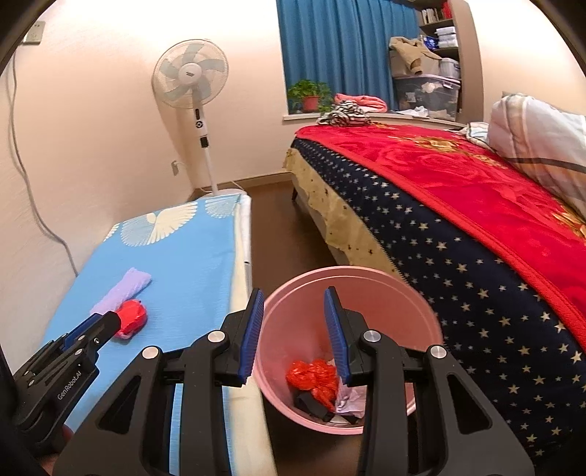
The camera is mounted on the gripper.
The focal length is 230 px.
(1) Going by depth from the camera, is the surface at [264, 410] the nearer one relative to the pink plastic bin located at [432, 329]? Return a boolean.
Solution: True
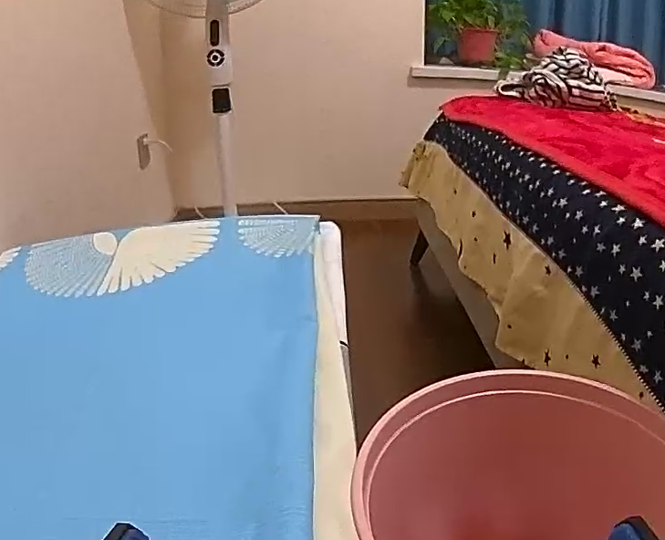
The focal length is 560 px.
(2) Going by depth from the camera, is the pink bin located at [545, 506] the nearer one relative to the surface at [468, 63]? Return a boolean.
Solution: True
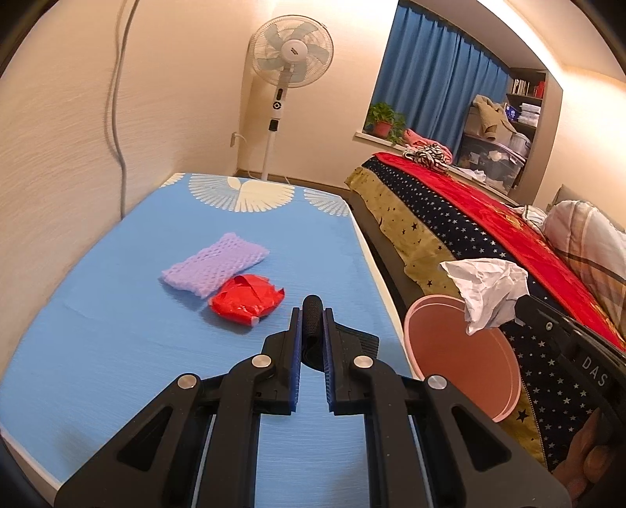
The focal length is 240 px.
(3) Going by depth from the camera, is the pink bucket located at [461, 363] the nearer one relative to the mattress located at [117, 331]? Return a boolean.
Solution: False
